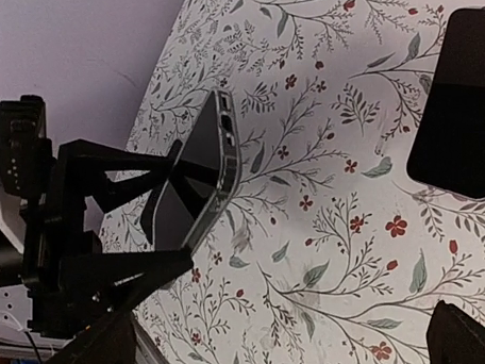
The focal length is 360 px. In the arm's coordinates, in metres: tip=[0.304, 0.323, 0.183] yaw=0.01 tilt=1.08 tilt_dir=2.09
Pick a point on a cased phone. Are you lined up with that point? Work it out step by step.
Cased phone: at (201, 178)
Going straight down, the gripper lands at: (454, 302)
Offset right in the picture ≈ -0.089 m
Offset up in the picture ≈ 0.080 m
Picture right, in the arm's axes = (cos(yaw), sin(yaw)) = (cos(0.01), sin(0.01)) = (1.000, 0.010)
Picture up, in the arm's axes = (-sin(yaw), cos(yaw)) = (-0.010, 1.000)
Move = offset right · picture right + offset up · picture up = -0.089 · (1.000, 0.010) + 0.080 · (-0.010, 1.000) = (-0.090, 0.079) m
New position = tip + move = (0.304, 0.323) + (-0.090, 0.079) = (0.214, 0.402) m
Length of the move = √((-0.090)² + 0.079²) = 0.120 m
Lined up (within 0.02 m)? 0.120 ≥ 0.02, so no
